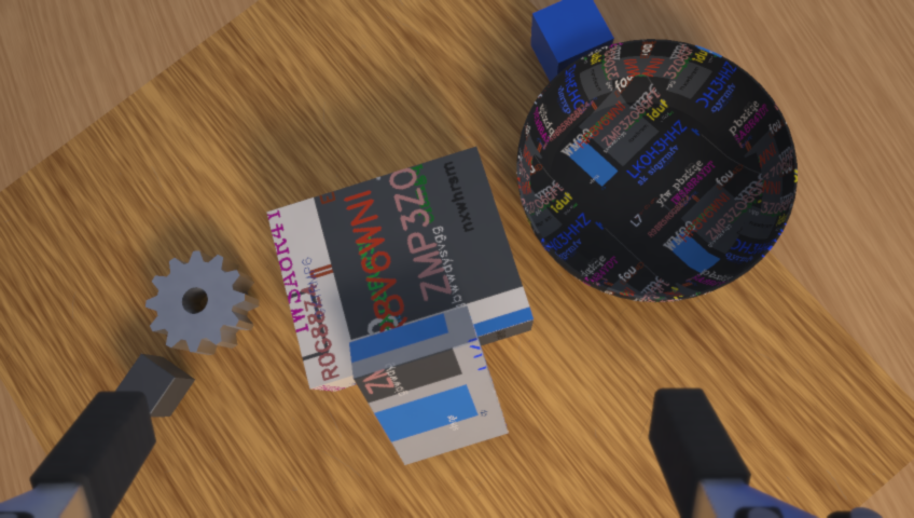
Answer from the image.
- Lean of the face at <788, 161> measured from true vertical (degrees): 4
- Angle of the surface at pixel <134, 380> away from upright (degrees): 90
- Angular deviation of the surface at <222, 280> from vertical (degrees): 90
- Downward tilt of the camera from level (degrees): 77
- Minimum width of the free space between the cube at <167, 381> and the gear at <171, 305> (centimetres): 1
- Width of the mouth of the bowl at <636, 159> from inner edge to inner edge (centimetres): 13
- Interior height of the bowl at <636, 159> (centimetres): 3
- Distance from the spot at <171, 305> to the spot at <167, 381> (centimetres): 4
